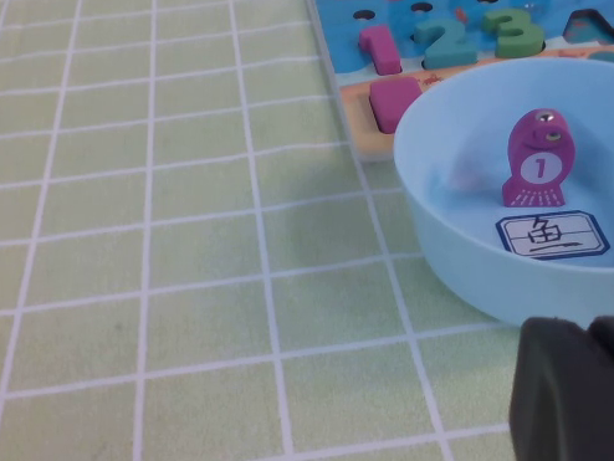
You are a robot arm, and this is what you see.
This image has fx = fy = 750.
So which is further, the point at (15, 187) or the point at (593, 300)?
the point at (15, 187)

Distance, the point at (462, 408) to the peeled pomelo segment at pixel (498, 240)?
not in this picture

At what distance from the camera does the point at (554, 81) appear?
~36.9 cm

